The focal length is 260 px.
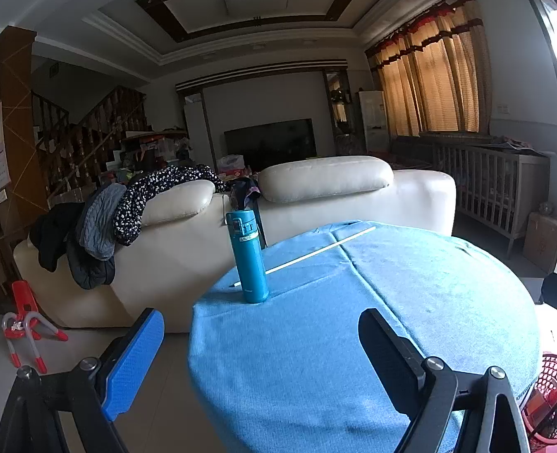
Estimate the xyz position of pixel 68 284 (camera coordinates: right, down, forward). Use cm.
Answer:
(-115.5, 30.7, 101.5)

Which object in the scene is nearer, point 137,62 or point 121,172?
point 121,172

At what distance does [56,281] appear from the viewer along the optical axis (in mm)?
1001

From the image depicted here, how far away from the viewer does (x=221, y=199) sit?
3.142 ft

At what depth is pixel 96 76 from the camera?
2955 mm

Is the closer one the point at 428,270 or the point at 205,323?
the point at 205,323

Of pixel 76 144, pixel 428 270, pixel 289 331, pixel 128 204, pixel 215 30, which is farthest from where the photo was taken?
pixel 215 30

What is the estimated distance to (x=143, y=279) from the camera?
974 millimetres

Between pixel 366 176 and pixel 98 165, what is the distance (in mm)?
3095

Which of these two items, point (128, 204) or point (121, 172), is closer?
point (128, 204)

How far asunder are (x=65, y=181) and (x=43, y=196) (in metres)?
0.597

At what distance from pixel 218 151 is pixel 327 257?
165.94 inches

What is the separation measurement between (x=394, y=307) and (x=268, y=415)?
33.1 centimetres

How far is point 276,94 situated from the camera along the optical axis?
13.976ft

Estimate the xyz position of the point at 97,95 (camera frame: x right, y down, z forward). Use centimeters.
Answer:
(-306.2, -235.9, 312.8)

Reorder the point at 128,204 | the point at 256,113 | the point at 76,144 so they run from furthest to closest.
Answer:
the point at 256,113 > the point at 76,144 > the point at 128,204

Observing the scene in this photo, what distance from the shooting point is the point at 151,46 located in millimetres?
2810

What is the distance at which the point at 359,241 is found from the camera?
2.629 feet

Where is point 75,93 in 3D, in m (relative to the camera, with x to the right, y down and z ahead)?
(-3.463, -2.422, 2.893)

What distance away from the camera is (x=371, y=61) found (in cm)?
394.6

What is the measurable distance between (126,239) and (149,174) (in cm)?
26.4

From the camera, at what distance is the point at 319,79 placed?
4.204 meters

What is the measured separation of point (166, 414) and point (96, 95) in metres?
4.709
